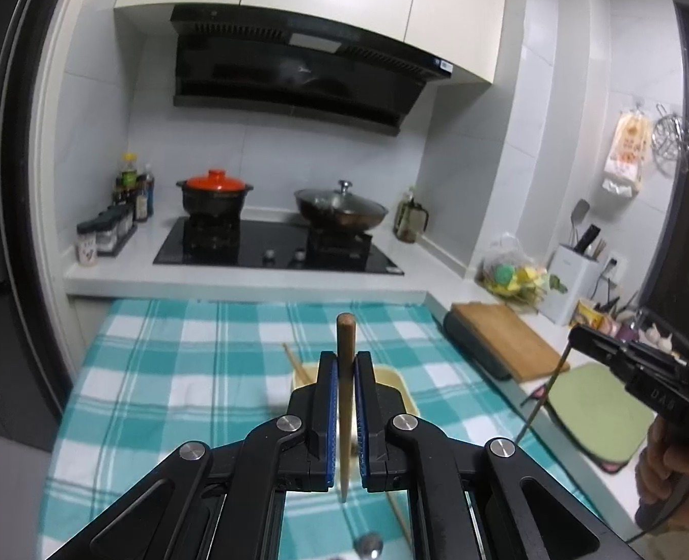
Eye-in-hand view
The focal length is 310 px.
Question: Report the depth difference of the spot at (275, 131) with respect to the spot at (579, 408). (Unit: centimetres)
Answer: 62.1

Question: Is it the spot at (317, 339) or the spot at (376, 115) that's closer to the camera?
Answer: spot at (317, 339)

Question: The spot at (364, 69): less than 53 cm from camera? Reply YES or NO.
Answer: NO

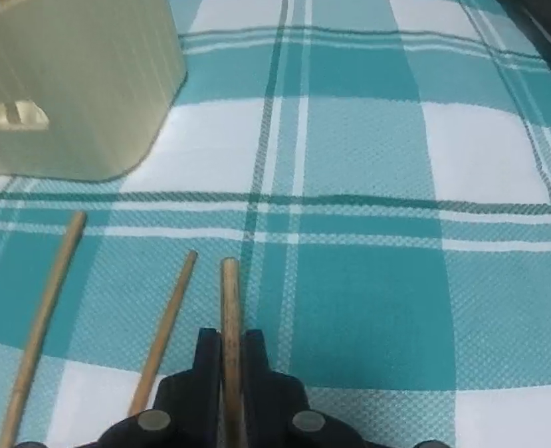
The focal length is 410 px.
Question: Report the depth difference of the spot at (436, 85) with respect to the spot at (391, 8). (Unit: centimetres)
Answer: -6.7

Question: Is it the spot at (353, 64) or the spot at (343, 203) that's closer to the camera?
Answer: spot at (343, 203)

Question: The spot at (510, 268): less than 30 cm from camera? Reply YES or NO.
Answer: YES

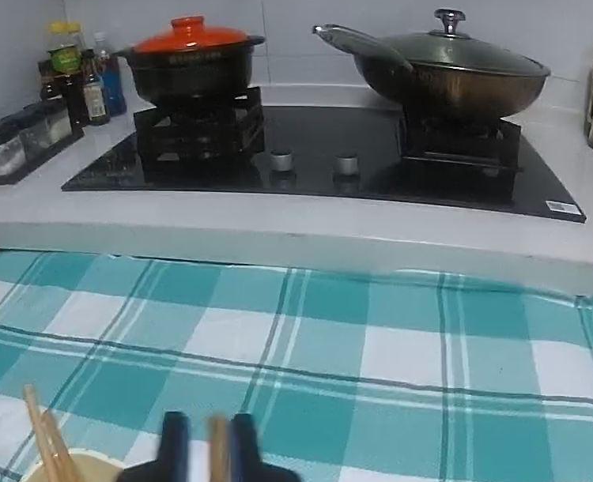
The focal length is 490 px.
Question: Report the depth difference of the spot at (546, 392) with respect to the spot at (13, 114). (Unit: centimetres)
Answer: -40.2

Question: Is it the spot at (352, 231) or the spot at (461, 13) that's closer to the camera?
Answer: spot at (352, 231)

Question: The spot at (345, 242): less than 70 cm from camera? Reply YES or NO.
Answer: YES

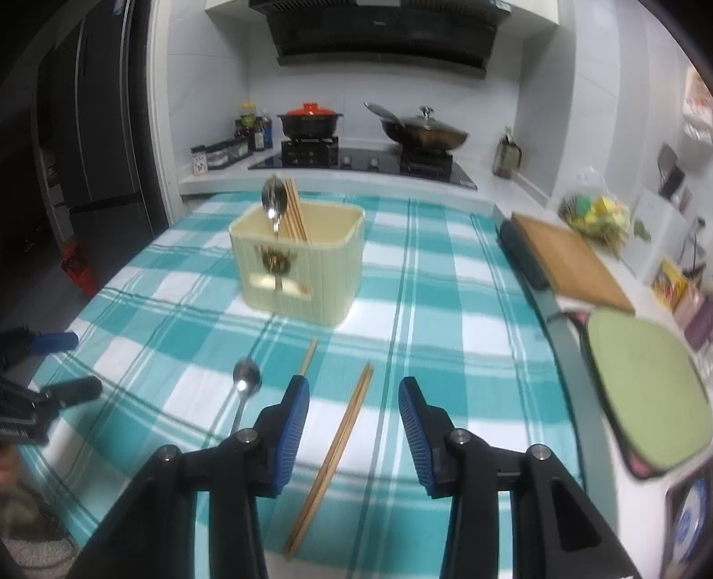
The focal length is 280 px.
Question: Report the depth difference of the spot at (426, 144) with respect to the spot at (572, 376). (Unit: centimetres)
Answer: 54.1

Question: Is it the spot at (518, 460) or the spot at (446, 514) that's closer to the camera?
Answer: spot at (518, 460)

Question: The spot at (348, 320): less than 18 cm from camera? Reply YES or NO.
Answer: NO

